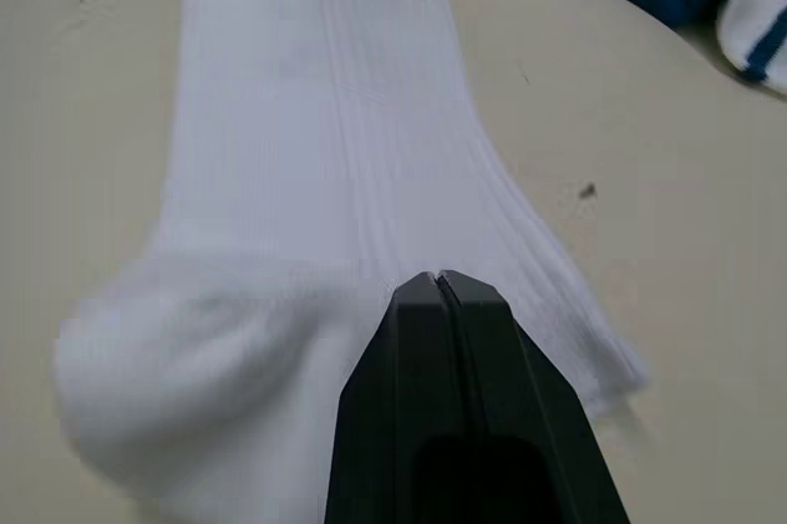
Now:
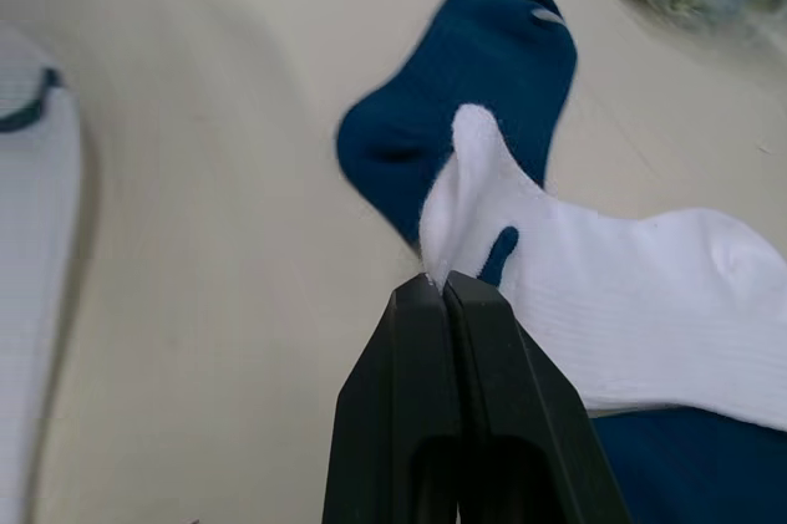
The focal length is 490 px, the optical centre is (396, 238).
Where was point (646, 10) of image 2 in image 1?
out of view
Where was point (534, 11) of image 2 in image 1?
out of view
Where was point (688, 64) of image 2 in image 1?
out of view
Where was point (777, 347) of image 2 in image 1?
out of view
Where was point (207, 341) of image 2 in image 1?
[553, 77]
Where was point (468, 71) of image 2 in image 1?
out of view
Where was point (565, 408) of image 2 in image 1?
on the gripper
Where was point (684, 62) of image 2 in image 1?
out of view
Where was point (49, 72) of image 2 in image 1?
out of view
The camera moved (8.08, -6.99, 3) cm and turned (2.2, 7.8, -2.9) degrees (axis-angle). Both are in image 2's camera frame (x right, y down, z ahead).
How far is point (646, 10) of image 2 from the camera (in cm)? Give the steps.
Same point in image 1: out of view, so can't triangulate
Depth ≈ 35.3 cm
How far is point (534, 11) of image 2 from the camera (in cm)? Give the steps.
Same point in image 1: out of view, so can't triangulate
Depth ≈ 26.4 cm
